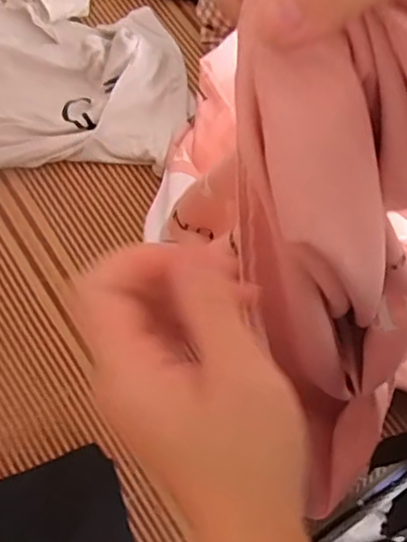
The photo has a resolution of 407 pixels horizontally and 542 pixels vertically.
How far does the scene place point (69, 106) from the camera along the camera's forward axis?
0.945 meters

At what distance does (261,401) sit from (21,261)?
71.0 cm

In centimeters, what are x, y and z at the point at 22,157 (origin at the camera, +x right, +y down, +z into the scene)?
(-25.4, -15.9, 90.5)

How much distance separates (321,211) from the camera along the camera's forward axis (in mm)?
268

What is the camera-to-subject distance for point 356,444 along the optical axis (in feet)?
2.025

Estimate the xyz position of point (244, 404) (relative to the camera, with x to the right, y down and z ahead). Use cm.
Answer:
(1.4, 4.4, 19.9)

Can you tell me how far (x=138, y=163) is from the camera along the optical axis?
35.37 inches

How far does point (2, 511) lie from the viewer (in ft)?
2.252

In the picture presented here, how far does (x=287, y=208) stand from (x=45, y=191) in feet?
2.269

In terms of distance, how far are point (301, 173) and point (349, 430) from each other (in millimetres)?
437

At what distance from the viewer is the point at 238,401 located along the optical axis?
0.199 meters

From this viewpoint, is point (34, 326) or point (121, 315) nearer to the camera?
point (121, 315)

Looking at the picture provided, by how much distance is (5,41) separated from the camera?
0.989m

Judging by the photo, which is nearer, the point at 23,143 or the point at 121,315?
the point at 121,315

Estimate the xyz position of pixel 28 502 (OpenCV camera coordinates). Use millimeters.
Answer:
(-194, 259, 698)

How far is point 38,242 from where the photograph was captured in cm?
86.9

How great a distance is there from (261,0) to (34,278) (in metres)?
0.704

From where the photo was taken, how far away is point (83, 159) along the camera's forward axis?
2.976 ft

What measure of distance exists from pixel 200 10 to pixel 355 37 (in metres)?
0.824

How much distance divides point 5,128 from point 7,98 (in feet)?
0.210
